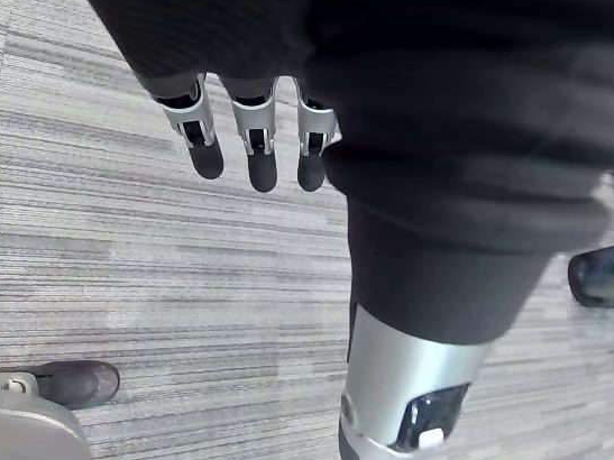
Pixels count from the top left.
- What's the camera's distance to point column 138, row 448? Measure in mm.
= 510
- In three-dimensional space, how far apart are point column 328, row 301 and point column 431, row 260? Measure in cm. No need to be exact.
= 61
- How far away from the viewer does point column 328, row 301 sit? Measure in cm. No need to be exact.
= 66
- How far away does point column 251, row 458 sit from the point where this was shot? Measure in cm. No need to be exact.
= 57
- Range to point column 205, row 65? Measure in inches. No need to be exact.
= 3
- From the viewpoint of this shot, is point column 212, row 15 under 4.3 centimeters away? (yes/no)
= no
